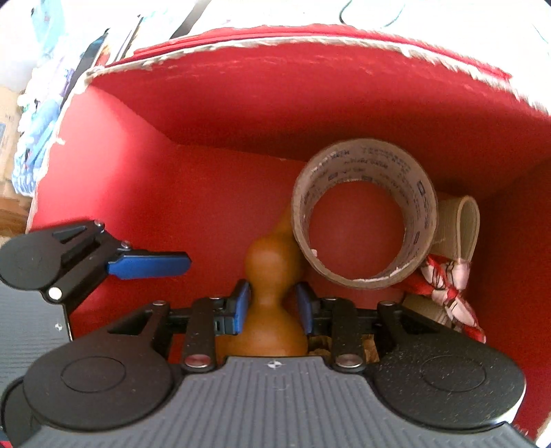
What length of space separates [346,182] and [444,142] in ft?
0.273

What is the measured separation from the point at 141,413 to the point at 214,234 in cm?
18.2

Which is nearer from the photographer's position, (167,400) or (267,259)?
(167,400)

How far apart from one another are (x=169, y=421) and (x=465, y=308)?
158 mm

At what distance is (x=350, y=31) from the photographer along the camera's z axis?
0.083 metres

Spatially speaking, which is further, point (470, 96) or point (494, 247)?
point (494, 247)

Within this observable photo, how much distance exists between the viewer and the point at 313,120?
5.87 inches

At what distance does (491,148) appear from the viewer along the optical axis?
0.108 metres

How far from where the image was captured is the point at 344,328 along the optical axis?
73 millimetres

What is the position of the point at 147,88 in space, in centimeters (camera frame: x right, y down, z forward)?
(-8.4, -8.7, 13.4)

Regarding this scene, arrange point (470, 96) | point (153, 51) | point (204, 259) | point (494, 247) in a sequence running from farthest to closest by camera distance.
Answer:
point (204, 259) → point (494, 247) → point (153, 51) → point (470, 96)

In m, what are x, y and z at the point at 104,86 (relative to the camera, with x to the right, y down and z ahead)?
(-0.113, -0.090, 0.123)

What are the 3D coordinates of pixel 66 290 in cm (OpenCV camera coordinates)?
(-9.1, 2.9, 8.0)

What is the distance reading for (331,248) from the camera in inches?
7.34

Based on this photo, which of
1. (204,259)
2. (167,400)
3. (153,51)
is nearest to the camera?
(167,400)

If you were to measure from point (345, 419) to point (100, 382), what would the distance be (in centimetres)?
5.2

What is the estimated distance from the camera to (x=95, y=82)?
11.6 cm

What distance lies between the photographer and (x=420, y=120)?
116 millimetres

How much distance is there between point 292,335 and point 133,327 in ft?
0.247

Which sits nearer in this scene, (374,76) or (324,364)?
(324,364)

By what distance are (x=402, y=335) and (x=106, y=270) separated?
0.129 m

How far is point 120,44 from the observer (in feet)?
1.005

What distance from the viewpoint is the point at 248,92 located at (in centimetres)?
13.3
